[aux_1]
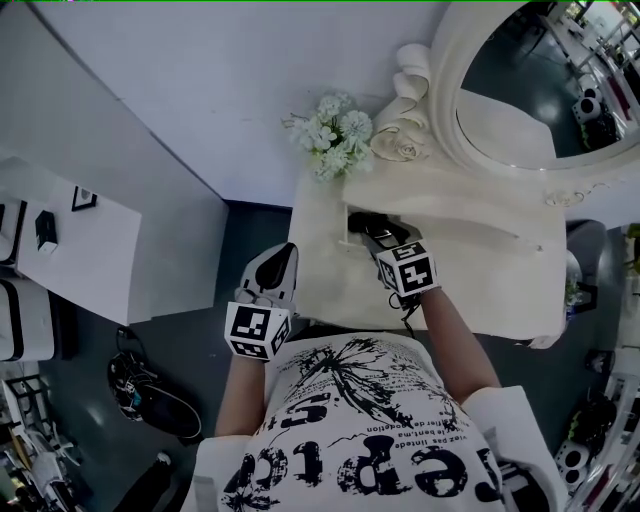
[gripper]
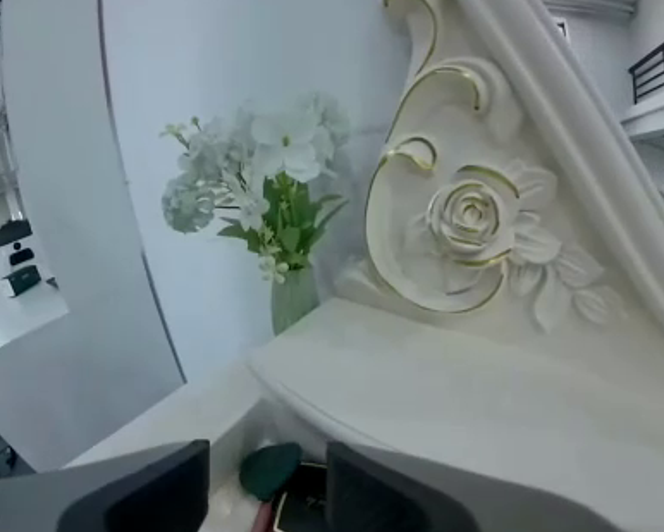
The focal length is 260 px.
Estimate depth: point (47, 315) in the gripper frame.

Roughly 40.9 centimetres.

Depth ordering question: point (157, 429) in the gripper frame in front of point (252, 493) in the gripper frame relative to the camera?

No.

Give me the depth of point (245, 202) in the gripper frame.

Roughly 15.1 centimetres.

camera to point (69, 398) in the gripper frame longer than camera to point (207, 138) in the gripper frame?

Yes.

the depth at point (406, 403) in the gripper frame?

Roughly 15.2 centimetres.

